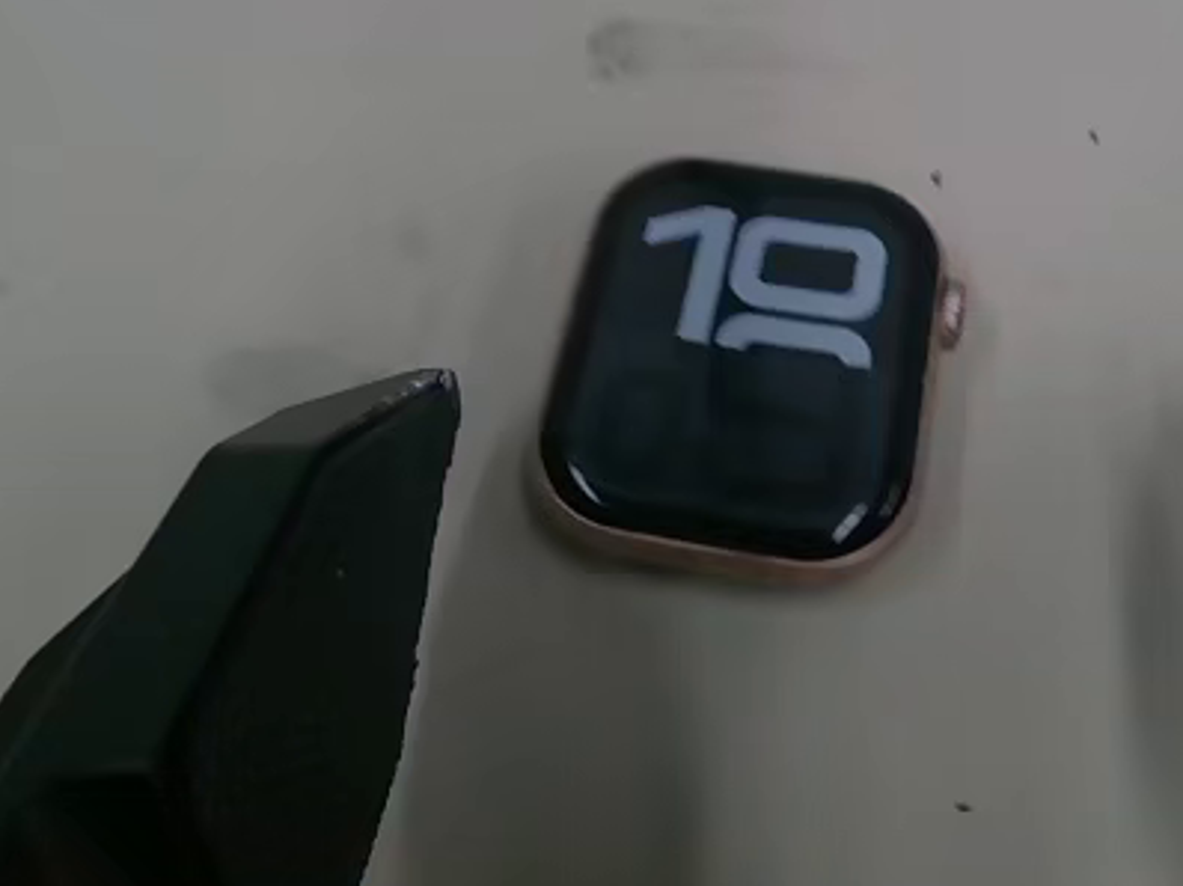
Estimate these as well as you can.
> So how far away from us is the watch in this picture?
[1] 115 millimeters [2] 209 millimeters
1
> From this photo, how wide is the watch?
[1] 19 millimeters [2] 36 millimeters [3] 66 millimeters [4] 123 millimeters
2
